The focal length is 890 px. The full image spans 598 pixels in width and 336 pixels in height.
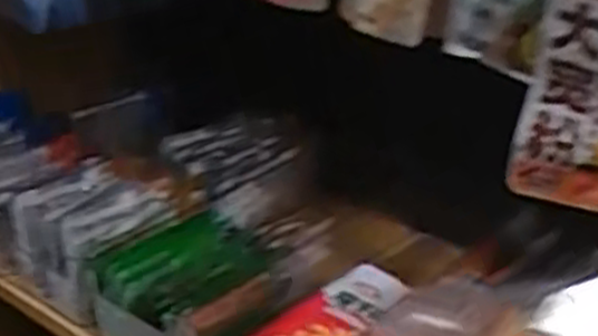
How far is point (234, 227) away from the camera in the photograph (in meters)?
0.653

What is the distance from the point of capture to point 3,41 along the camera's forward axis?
67.8 centimetres

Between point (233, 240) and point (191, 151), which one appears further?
point (191, 151)

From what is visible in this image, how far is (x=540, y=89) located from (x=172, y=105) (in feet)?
1.585

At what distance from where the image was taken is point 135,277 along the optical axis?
603mm

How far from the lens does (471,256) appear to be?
614 millimetres

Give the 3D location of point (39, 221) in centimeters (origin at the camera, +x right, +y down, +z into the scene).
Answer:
(-18.2, 3.7, 63.2)

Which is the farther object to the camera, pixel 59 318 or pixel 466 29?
pixel 59 318

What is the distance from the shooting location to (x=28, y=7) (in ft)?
2.167

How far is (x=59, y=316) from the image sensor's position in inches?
25.09

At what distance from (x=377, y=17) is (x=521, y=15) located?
0.352 ft

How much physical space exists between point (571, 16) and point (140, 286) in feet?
1.087

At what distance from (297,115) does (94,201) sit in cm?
19.2

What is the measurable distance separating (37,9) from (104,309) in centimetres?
22.8

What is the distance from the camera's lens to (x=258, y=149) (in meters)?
0.768

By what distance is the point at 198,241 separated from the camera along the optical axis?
643 mm

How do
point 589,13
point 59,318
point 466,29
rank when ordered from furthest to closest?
point 59,318
point 466,29
point 589,13

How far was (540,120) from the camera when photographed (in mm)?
480

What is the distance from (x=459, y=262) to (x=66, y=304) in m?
0.281

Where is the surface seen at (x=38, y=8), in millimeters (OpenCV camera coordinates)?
(-195, -120, 666)

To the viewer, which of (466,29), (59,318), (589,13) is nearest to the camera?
(589,13)

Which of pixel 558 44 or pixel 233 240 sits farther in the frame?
pixel 233 240

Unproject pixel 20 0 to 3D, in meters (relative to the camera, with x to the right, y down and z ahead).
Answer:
(-0.202, -0.122, 0.647)
